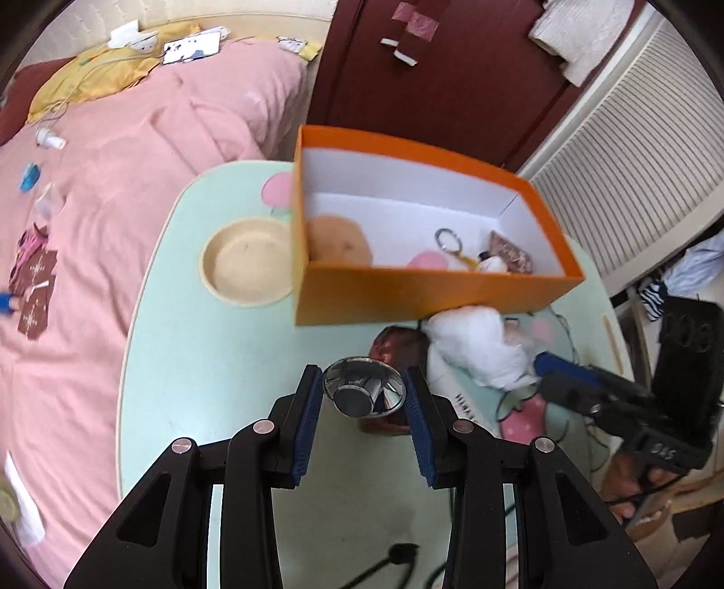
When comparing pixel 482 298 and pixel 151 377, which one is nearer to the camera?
pixel 151 377

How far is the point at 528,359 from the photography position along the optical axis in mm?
174

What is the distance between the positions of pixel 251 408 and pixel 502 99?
1.009m

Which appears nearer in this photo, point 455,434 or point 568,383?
point 455,434

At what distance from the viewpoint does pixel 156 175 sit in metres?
0.247

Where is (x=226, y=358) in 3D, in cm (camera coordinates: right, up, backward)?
(-7.9, -3.3, -15.1)

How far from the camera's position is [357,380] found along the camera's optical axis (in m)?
0.118

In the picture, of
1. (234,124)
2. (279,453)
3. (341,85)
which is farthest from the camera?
(341,85)

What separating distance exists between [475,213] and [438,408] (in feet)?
0.857

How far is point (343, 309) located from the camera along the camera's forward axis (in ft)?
0.519

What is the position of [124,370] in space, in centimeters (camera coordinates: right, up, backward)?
(-14.7, -4.2, -12.4)

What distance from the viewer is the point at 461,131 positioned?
2.547 feet

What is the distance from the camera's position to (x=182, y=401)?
0.430 ft

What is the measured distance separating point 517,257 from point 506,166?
2.894ft

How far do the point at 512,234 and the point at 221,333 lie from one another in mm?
300

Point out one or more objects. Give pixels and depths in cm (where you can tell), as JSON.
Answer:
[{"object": "pink bed", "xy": [113, 181]}, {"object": "brown card deck", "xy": [512, 254], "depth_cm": 23.7}, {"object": "round beige dish", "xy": [245, 263], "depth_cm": 19.8}, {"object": "key ring", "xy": [448, 240]}, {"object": "orange box", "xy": [421, 295], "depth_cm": 15.7}, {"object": "tan plush", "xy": [340, 238], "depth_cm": 16.8}]

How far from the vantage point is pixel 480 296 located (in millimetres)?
175

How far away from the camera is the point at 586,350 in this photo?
248mm
